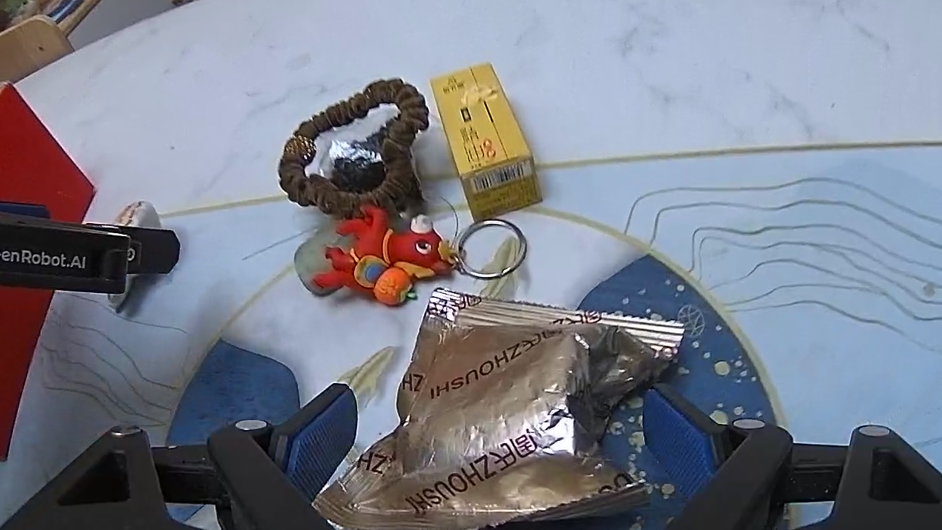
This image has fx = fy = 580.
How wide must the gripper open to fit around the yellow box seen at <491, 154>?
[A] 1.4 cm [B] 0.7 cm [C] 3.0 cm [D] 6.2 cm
[C] 3.0 cm
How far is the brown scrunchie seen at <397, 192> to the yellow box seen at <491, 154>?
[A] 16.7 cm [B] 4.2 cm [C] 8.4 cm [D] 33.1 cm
[B] 4.2 cm
